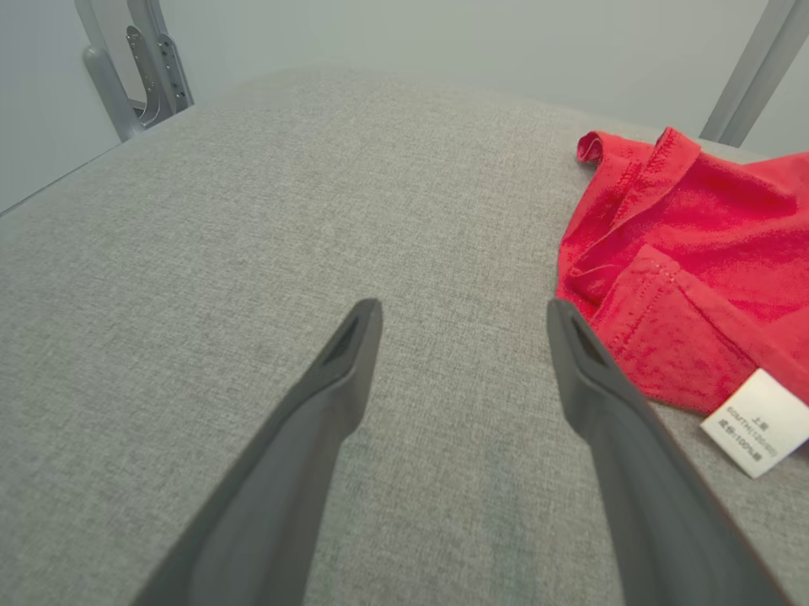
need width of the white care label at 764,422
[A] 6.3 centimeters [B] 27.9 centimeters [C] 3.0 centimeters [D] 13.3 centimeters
C
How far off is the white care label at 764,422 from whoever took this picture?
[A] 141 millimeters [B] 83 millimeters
A
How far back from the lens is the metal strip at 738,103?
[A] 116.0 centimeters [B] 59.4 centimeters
B
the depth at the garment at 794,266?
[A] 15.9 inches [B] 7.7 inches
B
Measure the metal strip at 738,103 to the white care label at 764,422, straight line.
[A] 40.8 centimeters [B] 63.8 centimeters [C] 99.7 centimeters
B
